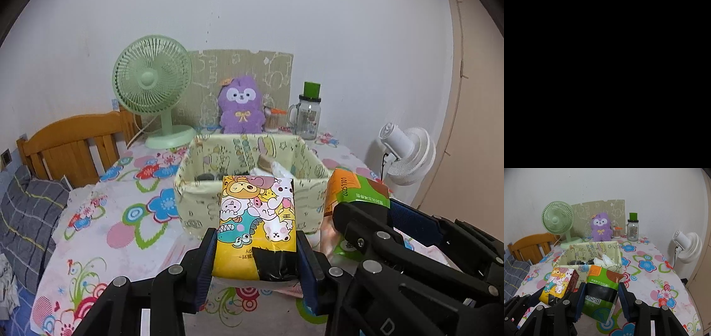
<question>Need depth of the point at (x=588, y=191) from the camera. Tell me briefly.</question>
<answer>Somewhere near 55.3 cm.</answer>
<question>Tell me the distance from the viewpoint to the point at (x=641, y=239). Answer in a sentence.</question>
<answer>The depth is 61.6 cm.</answer>
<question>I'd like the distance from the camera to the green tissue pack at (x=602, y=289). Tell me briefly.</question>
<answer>Roughly 10.3 cm.</answer>
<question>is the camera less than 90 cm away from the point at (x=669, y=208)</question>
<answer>yes</answer>
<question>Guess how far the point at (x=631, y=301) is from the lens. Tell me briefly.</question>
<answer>7.5 cm.</answer>
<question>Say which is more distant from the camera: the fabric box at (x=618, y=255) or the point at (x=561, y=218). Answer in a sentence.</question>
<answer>I'd go with the point at (x=561, y=218).</answer>
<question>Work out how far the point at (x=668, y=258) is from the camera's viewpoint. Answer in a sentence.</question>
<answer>It's about 80.3 cm away.</answer>
